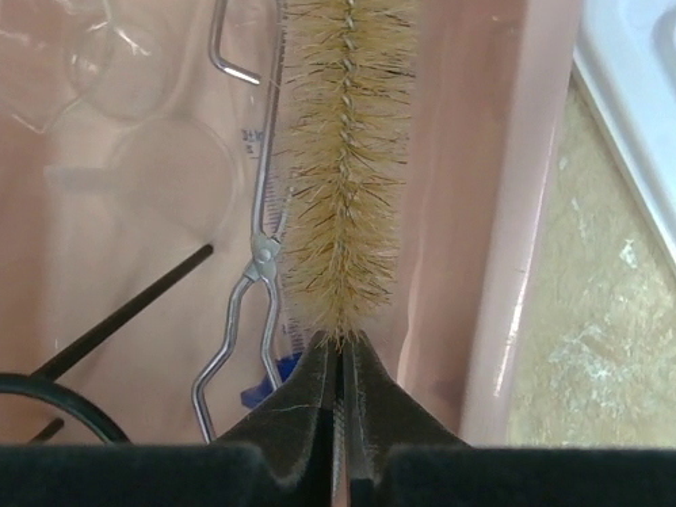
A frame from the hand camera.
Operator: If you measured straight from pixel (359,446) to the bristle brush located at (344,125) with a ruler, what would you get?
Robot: About 0.077 m apart.
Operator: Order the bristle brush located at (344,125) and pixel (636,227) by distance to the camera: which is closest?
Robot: The bristle brush located at (344,125), it seems.
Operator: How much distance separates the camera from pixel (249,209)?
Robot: 0.273 m.
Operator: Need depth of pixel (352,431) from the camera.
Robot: About 0.086 m from the camera.
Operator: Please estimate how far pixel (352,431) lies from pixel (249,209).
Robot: About 0.198 m.
